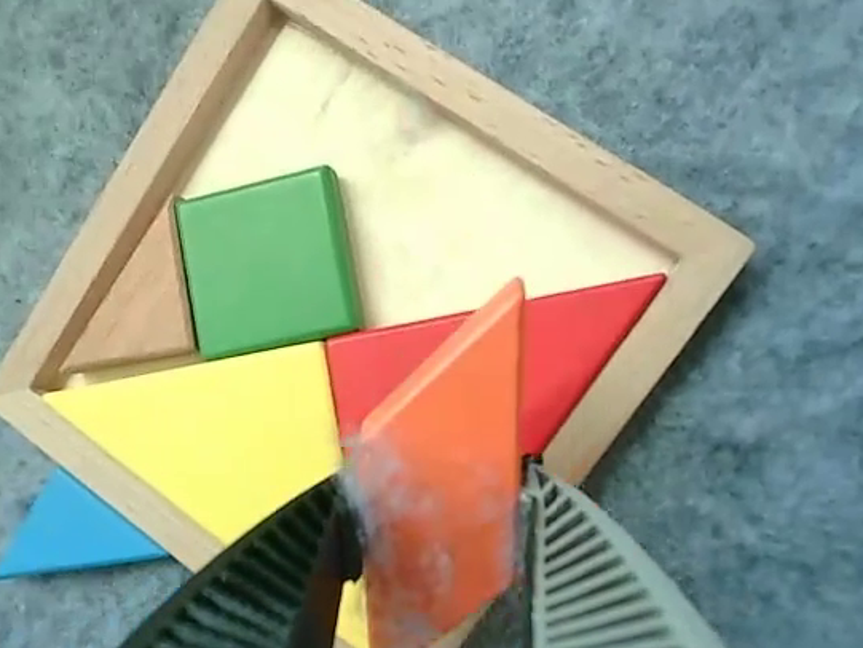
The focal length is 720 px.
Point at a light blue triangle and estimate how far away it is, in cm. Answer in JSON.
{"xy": [78, 525], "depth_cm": 16.3}
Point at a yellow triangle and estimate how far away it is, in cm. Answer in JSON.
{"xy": [203, 433], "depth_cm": 15.5}
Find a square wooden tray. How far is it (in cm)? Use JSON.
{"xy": [689, 243], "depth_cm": 13.5}
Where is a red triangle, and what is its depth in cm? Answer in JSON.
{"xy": [587, 335], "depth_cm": 13.8}
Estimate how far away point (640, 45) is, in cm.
14.5
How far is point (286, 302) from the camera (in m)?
0.15
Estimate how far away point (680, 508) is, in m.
0.14
